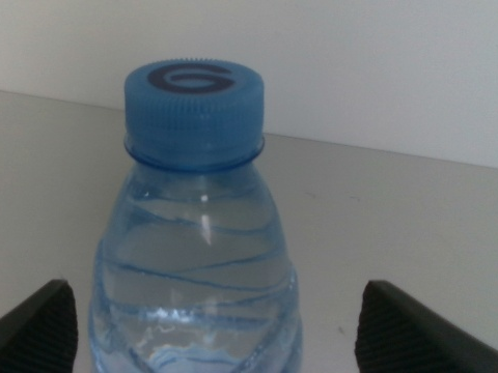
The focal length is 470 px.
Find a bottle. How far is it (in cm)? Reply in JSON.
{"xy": [189, 322], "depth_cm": 26.1}
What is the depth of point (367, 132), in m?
0.434
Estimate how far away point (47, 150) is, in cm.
42.5
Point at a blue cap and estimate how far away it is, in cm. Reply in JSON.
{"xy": [208, 118], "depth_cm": 40.8}
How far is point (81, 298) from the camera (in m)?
0.273
